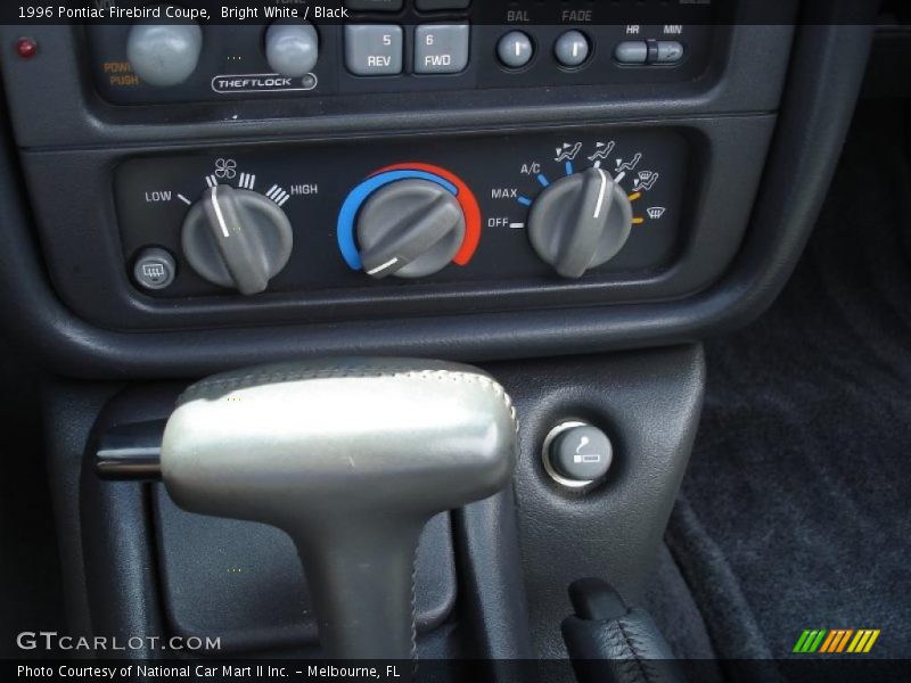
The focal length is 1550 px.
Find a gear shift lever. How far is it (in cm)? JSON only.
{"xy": [345, 472], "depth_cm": 45.7}
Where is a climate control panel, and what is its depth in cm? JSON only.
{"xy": [407, 211], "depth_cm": 58.2}
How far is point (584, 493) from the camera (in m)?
0.658
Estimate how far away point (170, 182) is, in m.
0.570
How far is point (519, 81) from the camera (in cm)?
56.8
